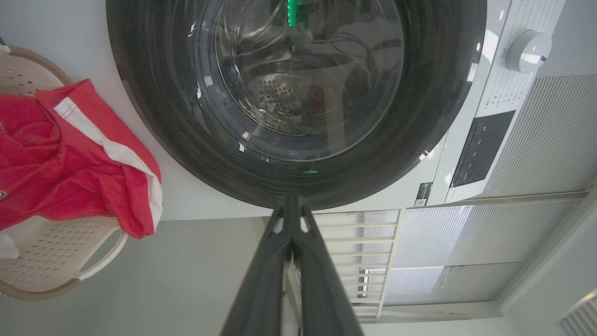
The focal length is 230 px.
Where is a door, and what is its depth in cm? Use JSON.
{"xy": [163, 117], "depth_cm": 34.8}
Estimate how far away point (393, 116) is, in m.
0.356
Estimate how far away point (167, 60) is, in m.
0.309
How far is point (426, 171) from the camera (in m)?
0.446
